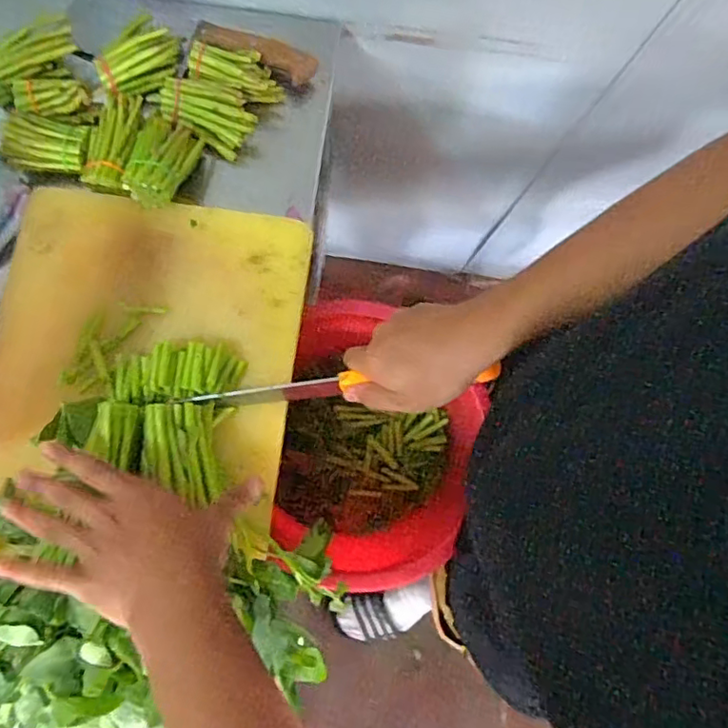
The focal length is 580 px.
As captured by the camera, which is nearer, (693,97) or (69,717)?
(69,717)

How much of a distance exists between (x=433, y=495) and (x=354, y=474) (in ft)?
0.348

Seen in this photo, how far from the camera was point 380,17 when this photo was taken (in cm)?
65.9

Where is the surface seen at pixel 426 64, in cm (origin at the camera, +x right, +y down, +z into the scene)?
(7.8, -38.6, 73.3)

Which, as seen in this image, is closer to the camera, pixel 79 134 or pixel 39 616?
pixel 39 616

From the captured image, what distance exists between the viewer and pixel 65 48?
585 mm

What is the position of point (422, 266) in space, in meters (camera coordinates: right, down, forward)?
(0.140, -0.246, 1.449)

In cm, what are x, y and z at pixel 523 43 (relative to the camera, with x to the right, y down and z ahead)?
(18.8, -38.3, 69.0)

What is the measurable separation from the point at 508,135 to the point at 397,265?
60.9cm

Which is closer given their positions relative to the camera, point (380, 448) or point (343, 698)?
point (380, 448)

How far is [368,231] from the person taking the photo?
1.302 metres

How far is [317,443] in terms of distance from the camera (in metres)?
0.780

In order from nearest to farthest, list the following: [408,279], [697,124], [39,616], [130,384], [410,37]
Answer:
[39,616] < [130,384] < [410,37] < [697,124] < [408,279]

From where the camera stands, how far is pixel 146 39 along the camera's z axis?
585 mm

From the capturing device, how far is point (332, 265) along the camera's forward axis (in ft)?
4.783

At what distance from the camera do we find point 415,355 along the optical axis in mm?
473

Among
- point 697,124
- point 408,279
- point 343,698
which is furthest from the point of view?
point 408,279

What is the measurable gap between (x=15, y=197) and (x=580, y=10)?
64.0 cm

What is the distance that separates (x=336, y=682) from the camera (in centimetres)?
130.9

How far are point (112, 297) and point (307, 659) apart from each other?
387mm

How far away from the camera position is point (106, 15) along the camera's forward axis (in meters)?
0.672

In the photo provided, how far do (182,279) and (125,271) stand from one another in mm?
62

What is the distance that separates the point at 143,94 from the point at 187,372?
322mm
